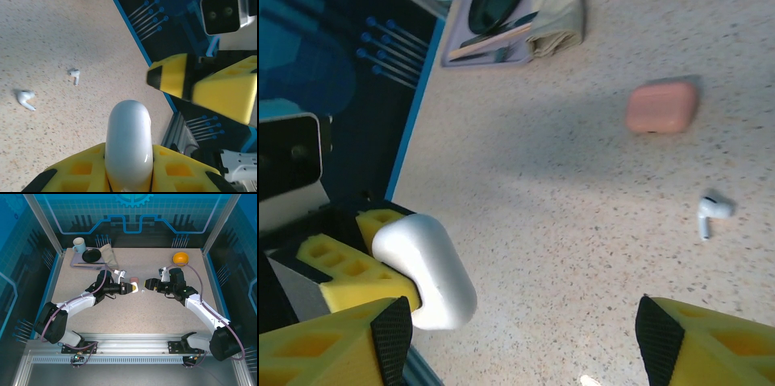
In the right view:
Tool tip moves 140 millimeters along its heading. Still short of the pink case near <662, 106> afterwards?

Yes

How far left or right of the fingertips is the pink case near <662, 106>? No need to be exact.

5 inches right

